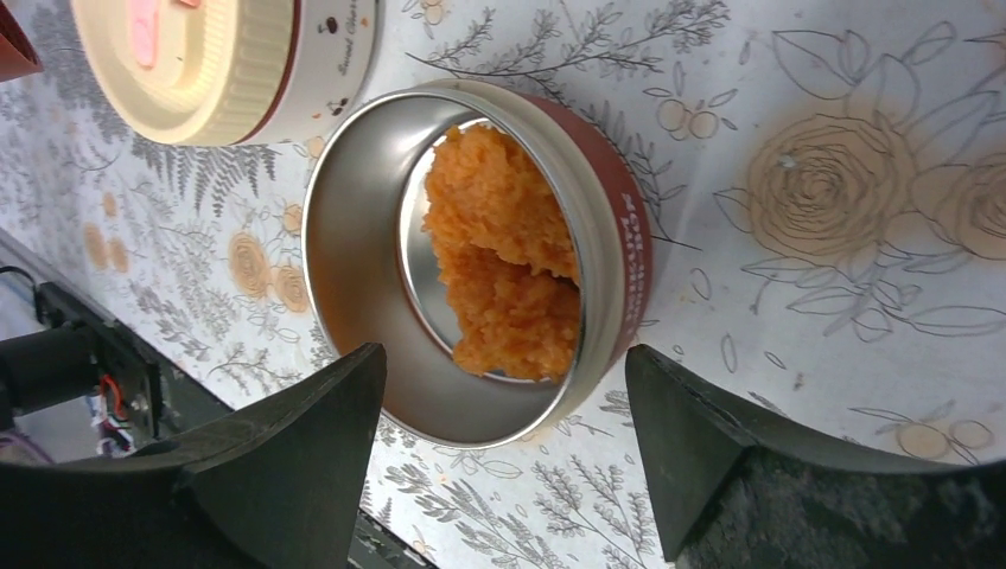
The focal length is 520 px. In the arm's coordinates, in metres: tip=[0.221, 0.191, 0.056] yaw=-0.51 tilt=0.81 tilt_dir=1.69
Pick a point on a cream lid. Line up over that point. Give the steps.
Cream lid: at (186, 58)
Going straight down, the gripper lands at: (511, 349)
Error right in the image ≈ -0.126 m
Error up in the image ≈ 0.091 m
Image right, in the arm's axes = (cos(yaw), sin(yaw)) = (cos(-0.51), sin(-0.51)) = (0.873, -0.488)
Image up, in the arm's axes = (-sin(yaw), cos(yaw)) = (0.488, 0.873)
Move = error right * image right + error up * image up = -0.126 * (0.873, -0.488) + 0.091 * (0.488, 0.873) = (-0.066, 0.141) m
Target = tip + move = (0.221, 0.191) + (-0.066, 0.141) = (0.155, 0.332) m
Distance to move = sqrt((-0.066)^2 + 0.141^2) = 0.156 m
Lined up before the move (within 0.02 m)? 0.156 >= 0.02, so no
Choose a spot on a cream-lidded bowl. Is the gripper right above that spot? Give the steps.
Cream-lidded bowl: at (375, 289)
Going straight down, the gripper lands at: (511, 349)
Error right in the image ≈ -0.077 m
Error up in the image ≈ 0.004 m
Image right, in the arm's axes = (cos(yaw), sin(yaw)) = (cos(-0.51), sin(-0.51)) = (0.873, -0.488)
Image up, in the arm's axes = (-sin(yaw), cos(yaw)) = (0.488, 0.873)
Move = error right * image right + error up * image up = -0.077 * (0.873, -0.488) + 0.004 * (0.488, 0.873) = (-0.065, 0.041) m
Target = tip + move = (0.221, 0.191) + (-0.065, 0.041) = (0.156, 0.232) m
Distance to move = sqrt((-0.065)^2 + 0.041^2) = 0.077 m
Lined up (within 0.02 m)? 0.077 >= 0.02, so no
